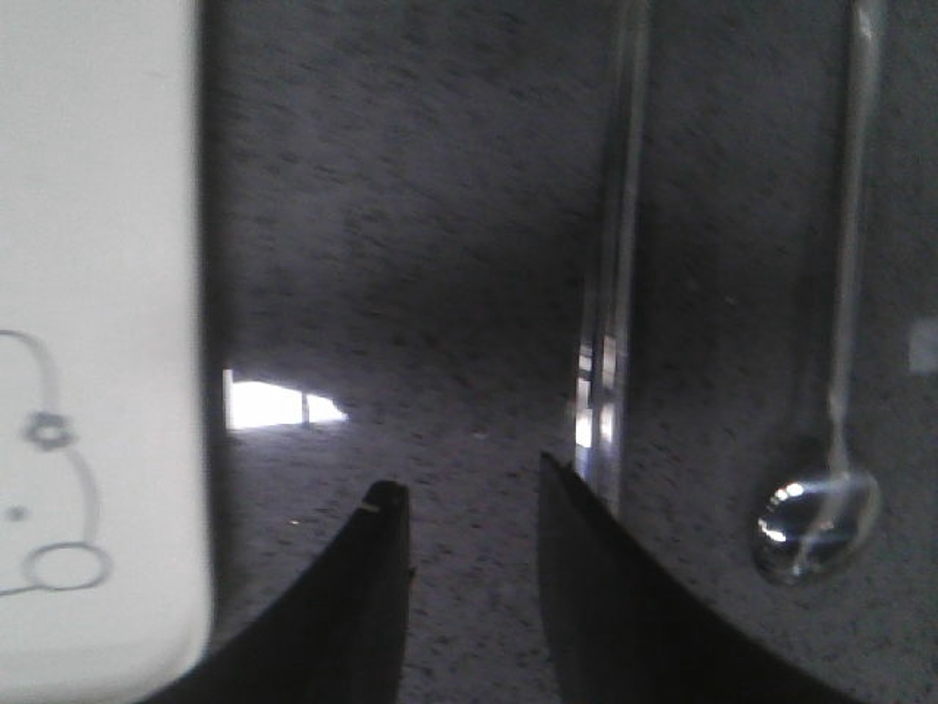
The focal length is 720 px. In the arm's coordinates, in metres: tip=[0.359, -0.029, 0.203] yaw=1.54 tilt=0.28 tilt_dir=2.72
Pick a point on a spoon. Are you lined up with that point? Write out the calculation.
Spoon: pixel (815, 521)
Going straight down, the gripper lands at: (445, 419)
Gap right in the image ≈ 0.110 m
Gap up in the image ≈ -0.036 m
Image right, in the arm's axes = (cos(yaw), sin(yaw)) = (cos(1.54), sin(1.54)) = (0.031, 1.000)
Image up, in the arm's axes = (-sin(yaw), cos(yaw)) = (-1.000, 0.031)
Move = gap right × image right + gap up × image up = 0.110 × (0.031, 1.000) + (-0.036) × (-1.000, 0.031) = (0.039, 0.109) m
Target = tip + move = (0.359, -0.029) + (0.039, 0.109) = (0.398, 0.080) m
Distance to move = √(0.039² + 0.109²) = 0.116 m
Lined up (within 0.02 m)? 0.116 ≥ 0.02, so no
